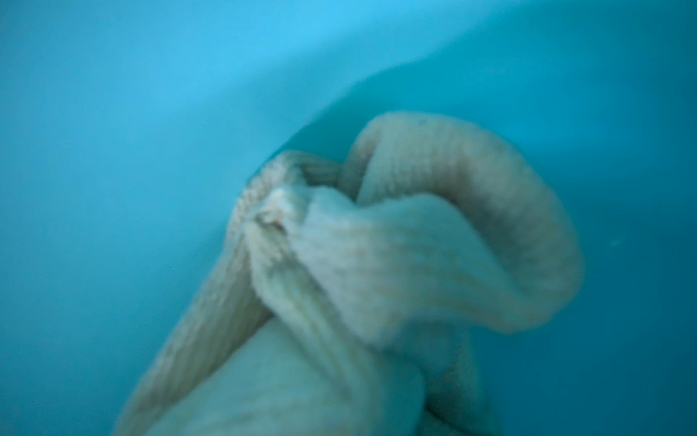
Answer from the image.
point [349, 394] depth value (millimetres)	63
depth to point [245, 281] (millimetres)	68
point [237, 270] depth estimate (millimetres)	68
